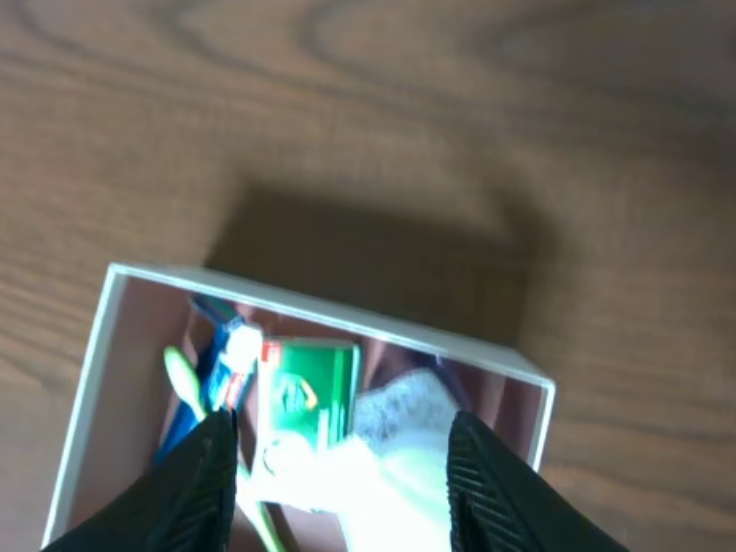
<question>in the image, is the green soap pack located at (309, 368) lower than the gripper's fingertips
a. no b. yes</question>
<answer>a</answer>
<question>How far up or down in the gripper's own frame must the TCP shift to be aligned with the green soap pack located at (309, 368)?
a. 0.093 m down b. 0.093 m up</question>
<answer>a</answer>
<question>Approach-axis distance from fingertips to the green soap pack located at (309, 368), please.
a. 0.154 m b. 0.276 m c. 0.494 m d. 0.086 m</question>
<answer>a</answer>
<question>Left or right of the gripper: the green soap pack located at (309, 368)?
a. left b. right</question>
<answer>a</answer>
